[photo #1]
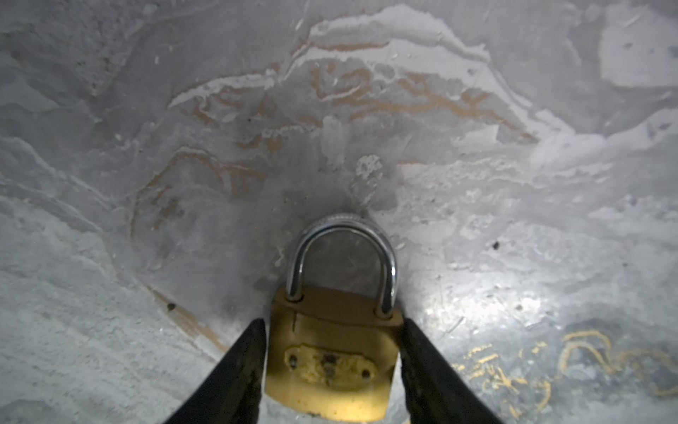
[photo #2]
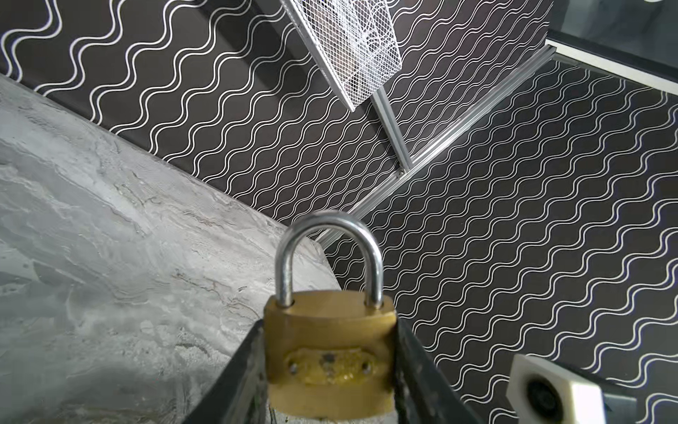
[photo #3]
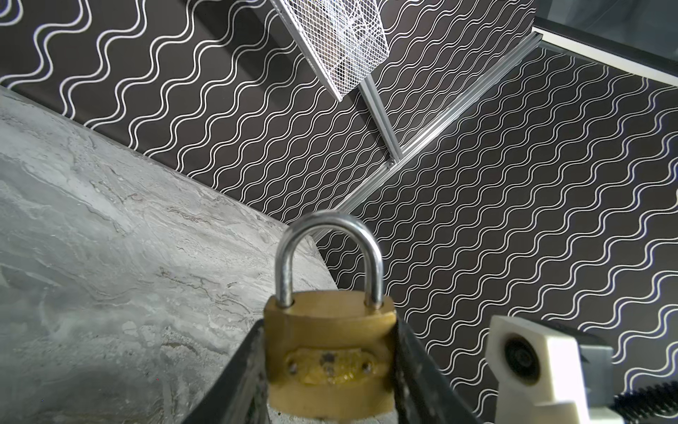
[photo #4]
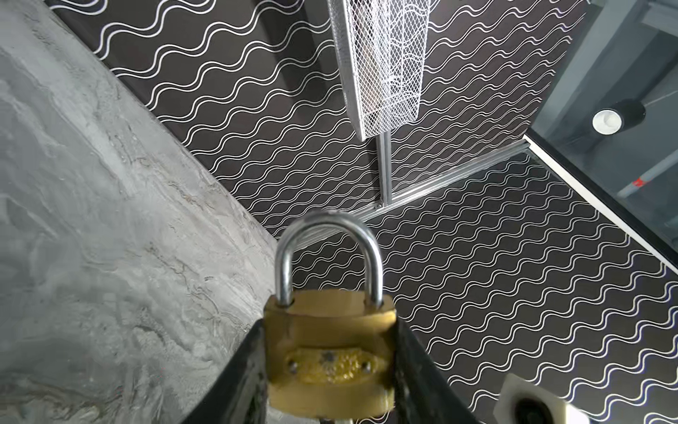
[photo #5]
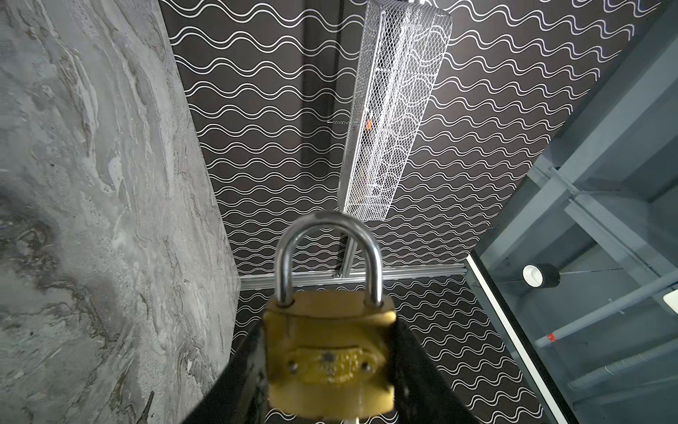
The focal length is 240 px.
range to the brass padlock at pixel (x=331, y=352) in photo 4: 3.0 inches
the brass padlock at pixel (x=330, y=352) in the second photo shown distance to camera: 3.1 inches
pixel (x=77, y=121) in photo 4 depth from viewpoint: 9.5 inches
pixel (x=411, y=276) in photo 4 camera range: 28.9 inches
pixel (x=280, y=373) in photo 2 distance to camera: 3.2 inches
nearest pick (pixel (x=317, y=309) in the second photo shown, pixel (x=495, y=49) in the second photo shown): pixel (x=317, y=309) in the second photo shown
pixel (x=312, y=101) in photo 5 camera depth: 20.3 inches
